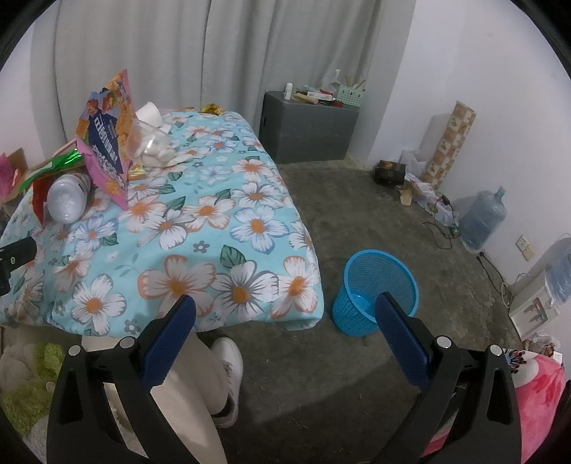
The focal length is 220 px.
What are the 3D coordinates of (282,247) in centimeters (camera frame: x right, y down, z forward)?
(-0.1, 1.3, 23.7)

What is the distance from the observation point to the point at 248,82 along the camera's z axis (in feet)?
3.39

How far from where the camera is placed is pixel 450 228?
3.846 ft

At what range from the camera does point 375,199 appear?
124.2 centimetres

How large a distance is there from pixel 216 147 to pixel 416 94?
153.1 centimetres

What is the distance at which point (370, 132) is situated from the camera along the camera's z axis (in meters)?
1.32

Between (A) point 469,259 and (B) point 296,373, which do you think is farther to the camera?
(A) point 469,259

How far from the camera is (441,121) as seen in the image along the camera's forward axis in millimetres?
1247

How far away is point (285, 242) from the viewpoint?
0.799 feet

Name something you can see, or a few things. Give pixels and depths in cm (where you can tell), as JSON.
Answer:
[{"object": "bottle", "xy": [68, 202]}, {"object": "grey cabinet", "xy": [307, 129], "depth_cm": 120.2}, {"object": "blue trash basket", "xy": [375, 289]}, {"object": "water jug", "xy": [484, 218]}]

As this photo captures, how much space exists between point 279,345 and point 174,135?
2.083 feet

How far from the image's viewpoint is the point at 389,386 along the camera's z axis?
0.54 meters

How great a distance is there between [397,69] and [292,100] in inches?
28.58

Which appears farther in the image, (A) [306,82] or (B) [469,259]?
(A) [306,82]

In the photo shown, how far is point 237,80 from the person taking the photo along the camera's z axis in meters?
1.01

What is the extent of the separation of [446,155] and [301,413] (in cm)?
167.2

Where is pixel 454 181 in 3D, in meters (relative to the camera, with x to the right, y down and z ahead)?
(1.279, -0.401, 1.244)

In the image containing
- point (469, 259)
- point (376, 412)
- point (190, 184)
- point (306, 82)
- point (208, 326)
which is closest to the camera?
point (208, 326)
